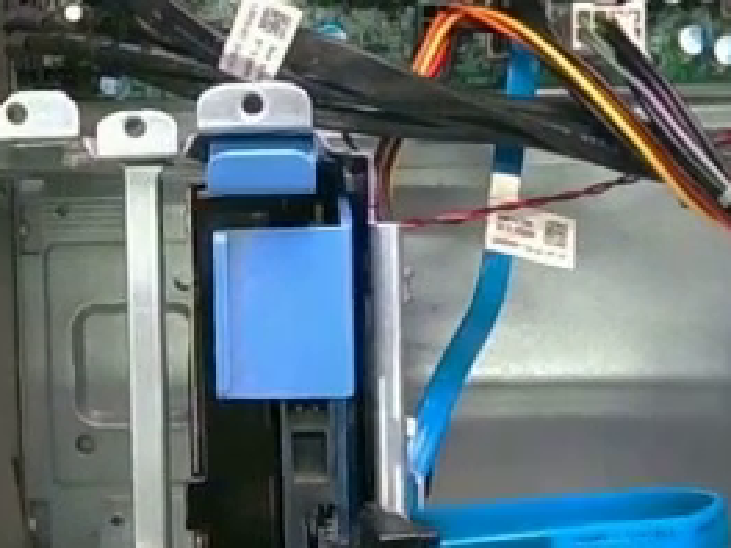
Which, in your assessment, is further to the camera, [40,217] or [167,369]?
[40,217]

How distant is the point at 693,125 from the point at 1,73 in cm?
17.6

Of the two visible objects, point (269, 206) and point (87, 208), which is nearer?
point (269, 206)

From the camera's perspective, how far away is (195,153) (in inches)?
6.55

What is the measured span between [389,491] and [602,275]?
6.52 inches

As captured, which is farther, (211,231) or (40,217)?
(40,217)

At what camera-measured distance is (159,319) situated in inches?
6.68

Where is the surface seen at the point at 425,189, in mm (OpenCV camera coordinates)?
(16, -24, 317)

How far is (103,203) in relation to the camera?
316 mm

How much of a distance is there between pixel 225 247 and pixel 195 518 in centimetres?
4.4

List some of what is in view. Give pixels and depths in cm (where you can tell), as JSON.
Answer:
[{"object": "disk", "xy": [281, 308], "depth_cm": 16.8}, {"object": "blue data cable", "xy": [552, 527]}, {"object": "metal drive cage", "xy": [84, 380], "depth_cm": 32.0}]

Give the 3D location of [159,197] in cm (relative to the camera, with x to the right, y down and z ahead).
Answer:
(-3.2, -1.2, 17.0)

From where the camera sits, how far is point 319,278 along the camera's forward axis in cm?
16.8

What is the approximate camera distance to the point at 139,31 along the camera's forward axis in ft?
0.830

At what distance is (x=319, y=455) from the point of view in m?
0.175

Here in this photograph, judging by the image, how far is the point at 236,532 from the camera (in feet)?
0.576

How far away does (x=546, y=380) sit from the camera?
33.1 cm

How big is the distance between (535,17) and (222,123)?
0.155 meters
